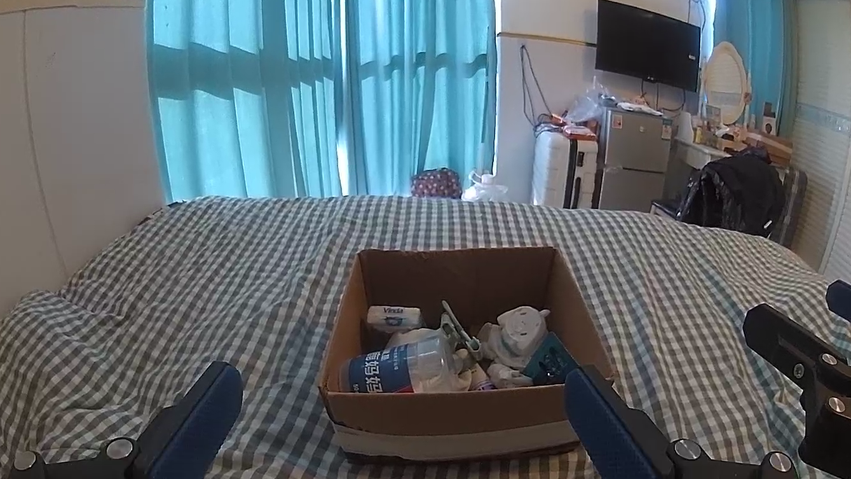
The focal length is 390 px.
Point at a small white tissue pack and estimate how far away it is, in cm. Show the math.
Location: (396, 317)
Edges: (366, 318), (422, 321)
Span in pixels = sqrt((422 - 366)**2 + (321 - 318)**2) = 56 px
Real span ~ 5.6 cm
Depth = focal length * real span / span in pixels = 390 * 5.6 / 56 = 39.0 cm
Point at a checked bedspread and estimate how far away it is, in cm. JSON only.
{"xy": [265, 277], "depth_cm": 53.8}
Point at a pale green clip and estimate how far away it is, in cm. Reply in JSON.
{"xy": [457, 328], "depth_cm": 36.4}
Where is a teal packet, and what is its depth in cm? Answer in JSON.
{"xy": [551, 360], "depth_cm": 30.4}
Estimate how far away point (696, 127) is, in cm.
167.7
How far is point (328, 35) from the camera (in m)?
1.900
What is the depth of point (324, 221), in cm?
68.8
